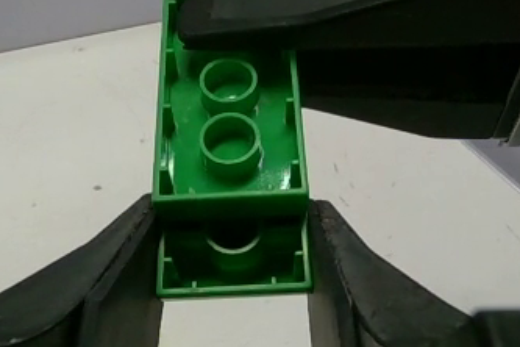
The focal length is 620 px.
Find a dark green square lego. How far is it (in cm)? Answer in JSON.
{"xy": [228, 160], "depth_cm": 12.6}
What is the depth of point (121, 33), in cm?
71.6
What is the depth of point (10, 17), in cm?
63.0
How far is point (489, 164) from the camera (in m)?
0.68
